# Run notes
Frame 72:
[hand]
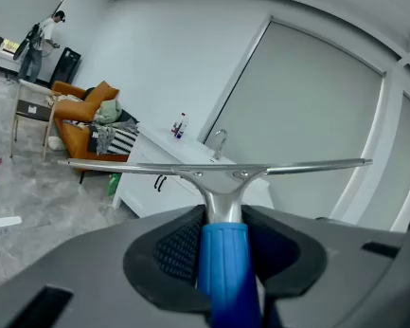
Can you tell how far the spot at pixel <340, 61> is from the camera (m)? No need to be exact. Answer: 0.91 meters.
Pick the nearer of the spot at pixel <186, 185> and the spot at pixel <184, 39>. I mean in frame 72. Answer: The spot at pixel <186, 185>.
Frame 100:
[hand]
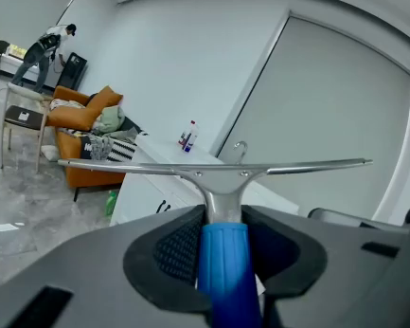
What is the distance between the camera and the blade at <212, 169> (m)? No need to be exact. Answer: 0.12 meters.
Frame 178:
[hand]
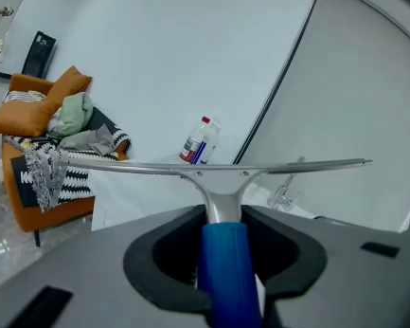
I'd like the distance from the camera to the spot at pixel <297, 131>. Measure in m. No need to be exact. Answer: 0.72 meters.
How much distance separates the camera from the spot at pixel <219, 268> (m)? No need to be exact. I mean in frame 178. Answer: 0.08 meters.
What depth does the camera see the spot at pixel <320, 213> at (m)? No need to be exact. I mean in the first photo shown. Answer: 1.21 meters.
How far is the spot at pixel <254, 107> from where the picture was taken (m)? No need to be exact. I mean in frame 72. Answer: 1.33 meters.
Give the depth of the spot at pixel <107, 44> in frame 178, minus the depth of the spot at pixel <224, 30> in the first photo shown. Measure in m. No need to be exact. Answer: -0.25 meters.
